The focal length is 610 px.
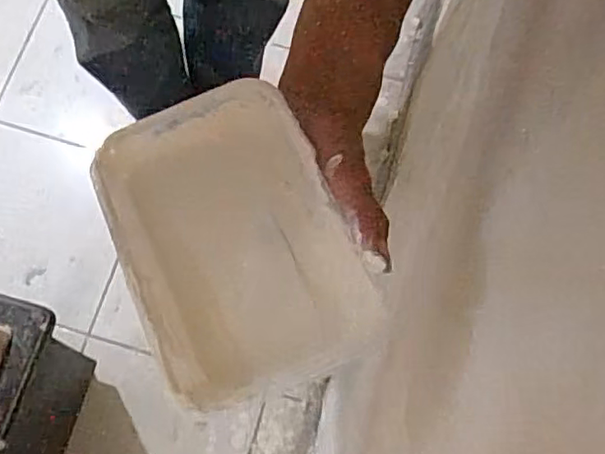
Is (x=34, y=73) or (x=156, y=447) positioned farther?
(x=34, y=73)

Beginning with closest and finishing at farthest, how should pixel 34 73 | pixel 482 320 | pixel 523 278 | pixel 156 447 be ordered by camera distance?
pixel 523 278 < pixel 482 320 < pixel 156 447 < pixel 34 73

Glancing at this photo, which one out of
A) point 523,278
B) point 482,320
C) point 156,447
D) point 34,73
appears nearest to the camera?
point 523,278

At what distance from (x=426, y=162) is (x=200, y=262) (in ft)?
1.198

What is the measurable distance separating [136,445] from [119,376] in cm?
10.4

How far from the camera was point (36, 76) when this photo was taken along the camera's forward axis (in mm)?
1048

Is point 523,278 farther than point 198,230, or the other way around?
point 198,230

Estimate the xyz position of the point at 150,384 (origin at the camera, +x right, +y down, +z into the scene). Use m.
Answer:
(-0.229, 0.237, 0.914)

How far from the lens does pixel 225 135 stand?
0.357m

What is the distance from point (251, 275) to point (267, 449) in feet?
2.118

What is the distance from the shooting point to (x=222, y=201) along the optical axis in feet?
1.161

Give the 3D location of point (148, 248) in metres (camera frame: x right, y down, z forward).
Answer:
(-0.086, 0.012, 0.336)

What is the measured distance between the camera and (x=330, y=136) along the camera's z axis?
341 millimetres

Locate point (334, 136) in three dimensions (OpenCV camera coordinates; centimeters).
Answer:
(1.8, -5.0, 34.0)

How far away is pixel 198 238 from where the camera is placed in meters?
0.347

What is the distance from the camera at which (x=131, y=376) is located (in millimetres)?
914

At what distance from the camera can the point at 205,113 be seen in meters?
0.354

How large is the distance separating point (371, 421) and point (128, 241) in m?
0.292

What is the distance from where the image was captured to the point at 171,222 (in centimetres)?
34.6

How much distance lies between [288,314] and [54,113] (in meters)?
0.853

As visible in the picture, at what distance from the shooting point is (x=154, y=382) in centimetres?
91.5

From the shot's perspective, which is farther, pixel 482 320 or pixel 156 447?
pixel 156 447

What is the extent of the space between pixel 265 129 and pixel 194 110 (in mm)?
43
